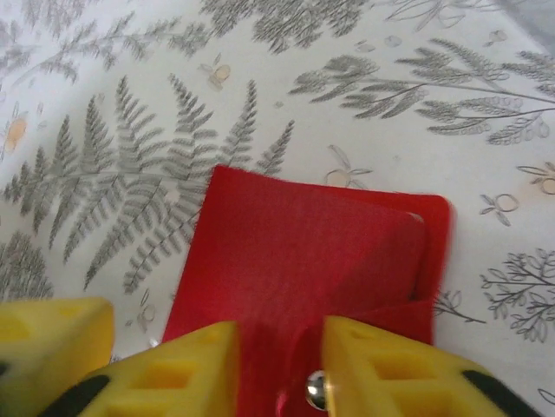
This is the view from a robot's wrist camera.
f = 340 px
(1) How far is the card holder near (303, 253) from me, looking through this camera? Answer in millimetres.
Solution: Around 106mm
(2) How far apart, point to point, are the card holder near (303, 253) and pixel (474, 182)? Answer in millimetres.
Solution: Around 58mm
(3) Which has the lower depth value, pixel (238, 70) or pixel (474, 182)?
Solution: Pixel (474, 182)
